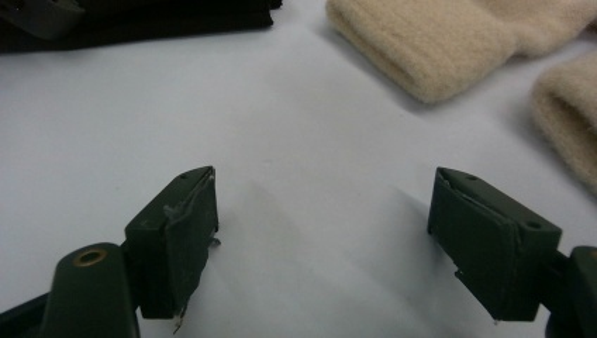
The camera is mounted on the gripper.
### What's the camera's distance to the cream cuffs at 430,42? Round it. Use a full sentence.
The camera sees the cream cuffs at 430,42 at a depth of 5 in.

### Which is closest to the camera between the point at 531,302 and the point at 138,166? Use a full sentence.
When the point at 531,302 and the point at 138,166 are compared by distance to the camera, the closer is the point at 531,302.

### How much distance separates the camera from the point at 135,200? Round it. Use a full sentence.
In this image, the depth of the point at 135,200 is roughly 4 in.

### How far would I have to move to get from the cream cuffs at 430,42 to the point at 530,28 in a straight line? Round it. Use a full sentence.
The cream cuffs at 430,42 and the point at 530,28 sit about 2 in from each other.

### What depth would a depth sensor at the camera report for the point at 40,48? Round it. Use a full sentence.
The photo places the point at 40,48 at a depth of 6 in.

